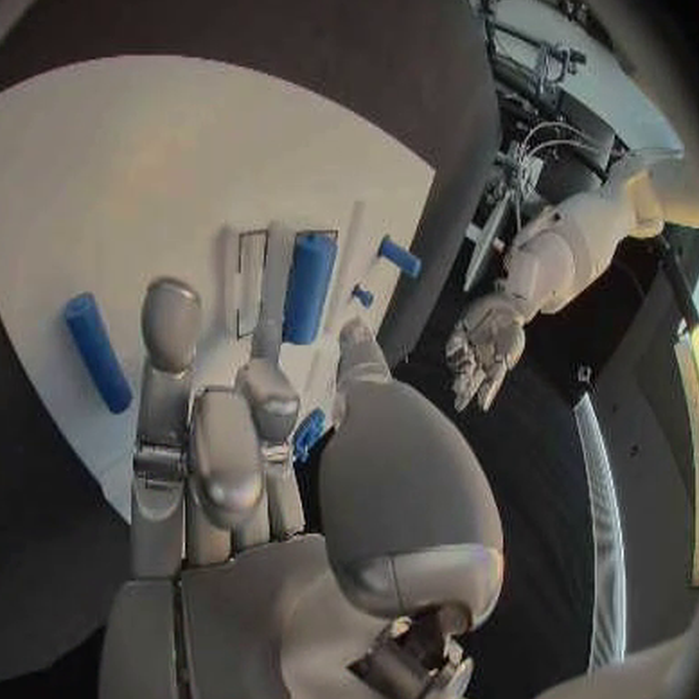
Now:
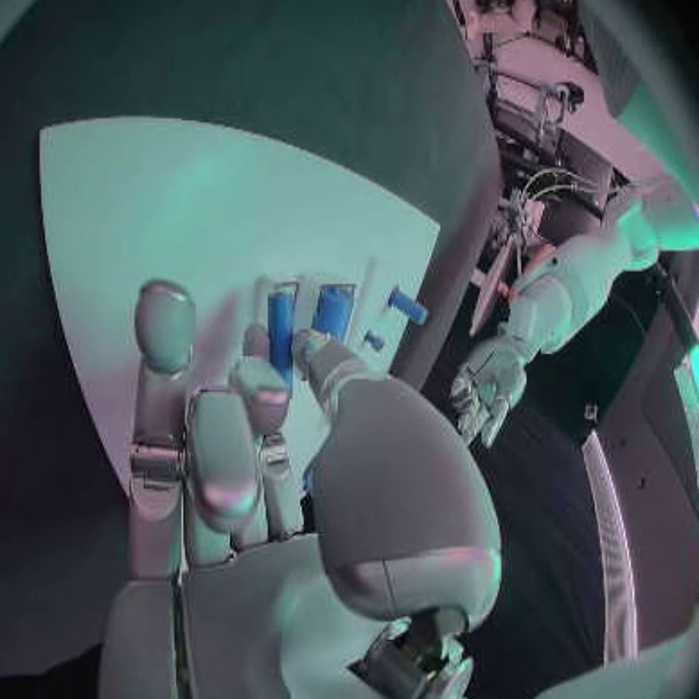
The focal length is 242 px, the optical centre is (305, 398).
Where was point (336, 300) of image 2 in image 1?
[316, 249]
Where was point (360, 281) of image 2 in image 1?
[344, 227]
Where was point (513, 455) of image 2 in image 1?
[506, 413]
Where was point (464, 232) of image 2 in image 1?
[460, 181]
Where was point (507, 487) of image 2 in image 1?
[501, 445]
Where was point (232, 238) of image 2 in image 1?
[185, 184]
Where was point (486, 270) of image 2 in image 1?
[481, 225]
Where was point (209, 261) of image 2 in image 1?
[159, 214]
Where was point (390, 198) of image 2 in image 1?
[377, 135]
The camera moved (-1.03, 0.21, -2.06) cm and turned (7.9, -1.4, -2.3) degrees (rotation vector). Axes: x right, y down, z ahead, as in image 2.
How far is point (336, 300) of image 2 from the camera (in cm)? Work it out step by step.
Same point in image 1: (316, 249)
Lens distortion: too large to triangulate
Depth by eye ≈ 16.5 cm
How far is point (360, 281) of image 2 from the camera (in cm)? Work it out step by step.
Same point in image 1: (344, 227)
Lens distortion: too large to triangulate
Depth by eye ≈ 21.6 cm
